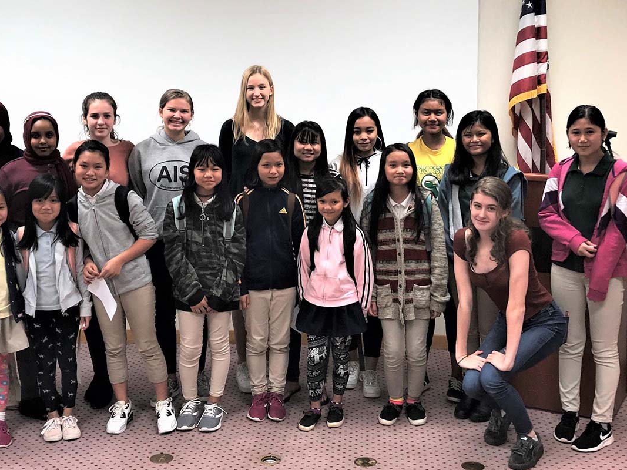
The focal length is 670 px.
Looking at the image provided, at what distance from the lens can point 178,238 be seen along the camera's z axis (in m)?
2.95

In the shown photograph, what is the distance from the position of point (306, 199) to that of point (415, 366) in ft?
3.05

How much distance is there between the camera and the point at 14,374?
330cm

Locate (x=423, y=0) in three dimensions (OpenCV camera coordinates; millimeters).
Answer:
(654, -1398, 4007)

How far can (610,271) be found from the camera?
2.72 metres

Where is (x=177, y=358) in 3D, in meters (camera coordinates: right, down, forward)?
(-0.80, 0.72, 3.91)

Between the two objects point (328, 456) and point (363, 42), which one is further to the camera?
point (363, 42)

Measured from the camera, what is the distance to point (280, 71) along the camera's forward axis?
417 cm

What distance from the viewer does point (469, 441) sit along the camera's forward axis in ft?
9.65

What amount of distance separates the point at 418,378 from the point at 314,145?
3.89 feet

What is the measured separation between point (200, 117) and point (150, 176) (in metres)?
1.14

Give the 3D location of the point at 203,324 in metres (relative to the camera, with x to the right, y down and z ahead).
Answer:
(-0.51, 0.41, 3.07)

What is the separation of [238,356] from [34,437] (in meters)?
1.06

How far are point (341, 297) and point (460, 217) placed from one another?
663 mm

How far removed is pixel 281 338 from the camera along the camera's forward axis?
10.4ft

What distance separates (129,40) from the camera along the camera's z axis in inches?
167

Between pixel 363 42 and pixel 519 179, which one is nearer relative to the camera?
pixel 519 179

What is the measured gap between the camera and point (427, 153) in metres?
3.31

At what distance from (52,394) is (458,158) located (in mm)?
2124

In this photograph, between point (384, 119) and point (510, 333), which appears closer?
point (510, 333)

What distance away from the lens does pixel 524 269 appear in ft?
8.67
